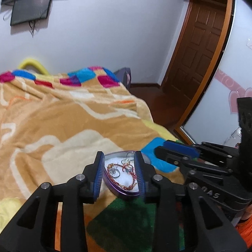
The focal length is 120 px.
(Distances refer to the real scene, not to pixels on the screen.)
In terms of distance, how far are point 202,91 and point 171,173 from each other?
1005 mm

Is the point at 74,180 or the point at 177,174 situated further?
the point at 177,174

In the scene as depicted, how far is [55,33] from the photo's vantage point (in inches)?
29.66

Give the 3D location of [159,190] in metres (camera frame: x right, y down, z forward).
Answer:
(0.023, 0.043, 0.069)

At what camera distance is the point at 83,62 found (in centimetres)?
118.5

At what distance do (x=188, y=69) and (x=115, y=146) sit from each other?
185.9cm

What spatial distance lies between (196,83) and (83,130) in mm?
1805

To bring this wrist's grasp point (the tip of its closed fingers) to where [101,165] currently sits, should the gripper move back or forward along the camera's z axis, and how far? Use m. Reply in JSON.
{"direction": "back", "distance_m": 0.029}

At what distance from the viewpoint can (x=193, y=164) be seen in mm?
111

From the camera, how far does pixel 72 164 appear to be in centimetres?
22.1

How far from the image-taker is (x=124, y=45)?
128.7 cm

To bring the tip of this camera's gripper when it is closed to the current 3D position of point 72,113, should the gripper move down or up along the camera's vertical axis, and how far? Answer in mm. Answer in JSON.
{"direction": "up", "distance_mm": 66}

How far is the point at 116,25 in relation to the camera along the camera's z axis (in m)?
1.023

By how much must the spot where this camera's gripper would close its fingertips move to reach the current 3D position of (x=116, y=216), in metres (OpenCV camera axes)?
(-0.007, 0.122, 0.031)

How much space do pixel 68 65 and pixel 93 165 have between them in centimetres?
139.0

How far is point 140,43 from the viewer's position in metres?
1.359

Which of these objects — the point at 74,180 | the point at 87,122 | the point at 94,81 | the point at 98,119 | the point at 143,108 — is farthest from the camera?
the point at 94,81

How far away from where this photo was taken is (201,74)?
1367mm

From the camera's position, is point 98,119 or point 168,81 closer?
point 98,119

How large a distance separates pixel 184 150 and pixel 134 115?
0.305 meters

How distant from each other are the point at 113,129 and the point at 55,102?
0.186 m

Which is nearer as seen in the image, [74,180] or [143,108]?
[74,180]

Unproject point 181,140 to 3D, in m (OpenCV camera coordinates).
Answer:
(0.642, 0.165, 1.270)

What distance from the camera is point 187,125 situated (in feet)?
3.954

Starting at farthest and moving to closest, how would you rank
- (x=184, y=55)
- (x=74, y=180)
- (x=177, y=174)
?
(x=184, y=55) > (x=177, y=174) > (x=74, y=180)

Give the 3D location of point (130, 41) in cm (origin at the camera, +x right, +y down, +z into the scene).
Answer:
(8.0, -110.7, 127.2)

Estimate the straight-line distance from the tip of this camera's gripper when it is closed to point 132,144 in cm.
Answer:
17.1
